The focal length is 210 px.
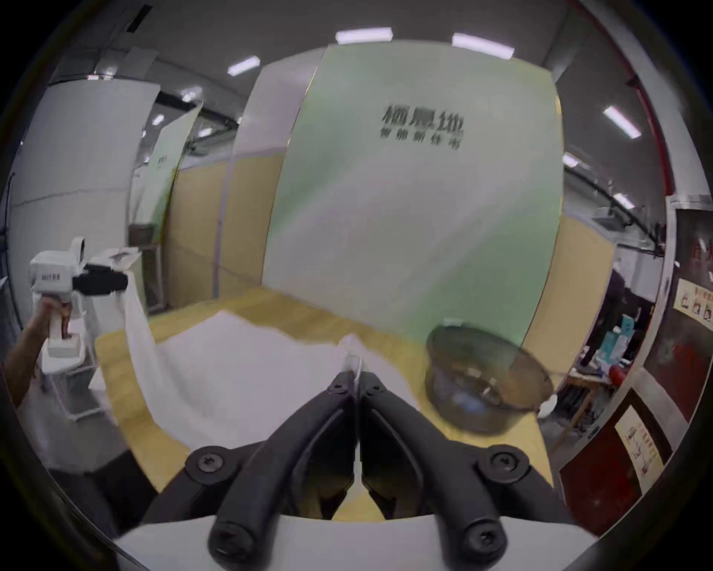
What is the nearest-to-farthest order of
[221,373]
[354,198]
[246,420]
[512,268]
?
[246,420] < [221,373] < [512,268] < [354,198]

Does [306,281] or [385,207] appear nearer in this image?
[385,207]

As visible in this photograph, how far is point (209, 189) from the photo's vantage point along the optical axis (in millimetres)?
1012

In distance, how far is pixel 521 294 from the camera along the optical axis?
59.1 cm

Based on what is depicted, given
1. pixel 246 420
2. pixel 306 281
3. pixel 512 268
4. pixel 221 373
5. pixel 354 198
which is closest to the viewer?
pixel 246 420

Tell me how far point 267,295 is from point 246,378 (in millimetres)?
499

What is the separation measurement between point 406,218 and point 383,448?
2.329 ft

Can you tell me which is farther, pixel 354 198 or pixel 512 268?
pixel 354 198

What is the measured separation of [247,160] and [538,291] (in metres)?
1.42

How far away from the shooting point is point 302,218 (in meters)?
0.82

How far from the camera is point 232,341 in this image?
495mm

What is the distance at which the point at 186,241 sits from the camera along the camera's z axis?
3.873 ft

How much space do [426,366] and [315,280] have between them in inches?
20.87

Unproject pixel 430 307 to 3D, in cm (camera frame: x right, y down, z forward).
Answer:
(26.1, 7.5, 71.3)

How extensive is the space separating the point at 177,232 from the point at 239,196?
859 millimetres

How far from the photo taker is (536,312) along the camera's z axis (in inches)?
22.97

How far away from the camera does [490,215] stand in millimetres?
591

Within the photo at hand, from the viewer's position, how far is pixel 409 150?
64.2cm

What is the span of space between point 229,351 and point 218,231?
0.88m

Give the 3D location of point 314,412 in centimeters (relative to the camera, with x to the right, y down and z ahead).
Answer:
(-1.6, 4.8, 7.0)

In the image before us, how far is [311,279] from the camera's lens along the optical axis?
85.1cm

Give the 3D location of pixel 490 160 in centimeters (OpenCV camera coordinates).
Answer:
(46.6, -43.7, 55.3)

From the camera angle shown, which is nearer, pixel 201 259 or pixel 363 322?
pixel 363 322
